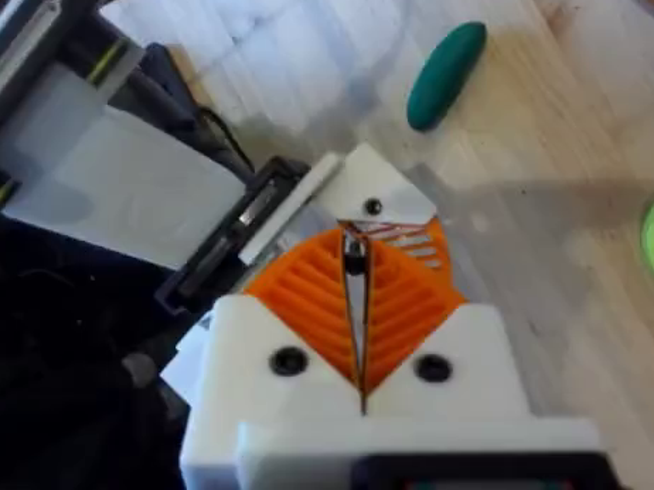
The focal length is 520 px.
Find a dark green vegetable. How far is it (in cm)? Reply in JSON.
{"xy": [443, 72], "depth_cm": 38.5}
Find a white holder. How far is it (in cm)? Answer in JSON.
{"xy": [367, 193], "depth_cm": 25.8}
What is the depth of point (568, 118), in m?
0.40
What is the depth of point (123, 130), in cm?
20.3
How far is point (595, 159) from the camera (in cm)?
39.5
